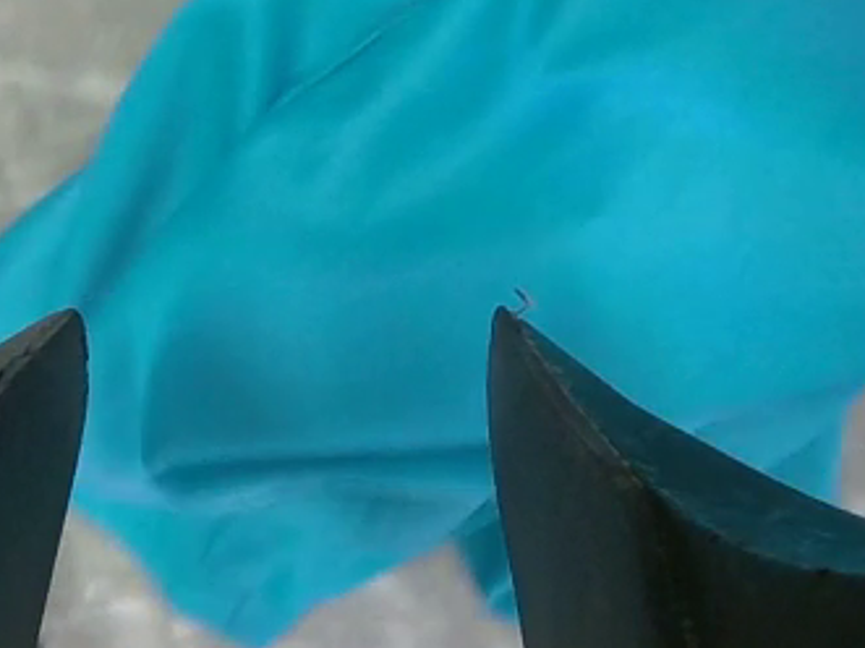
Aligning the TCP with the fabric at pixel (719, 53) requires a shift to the right.
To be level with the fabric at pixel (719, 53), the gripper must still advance 0.060 meters.
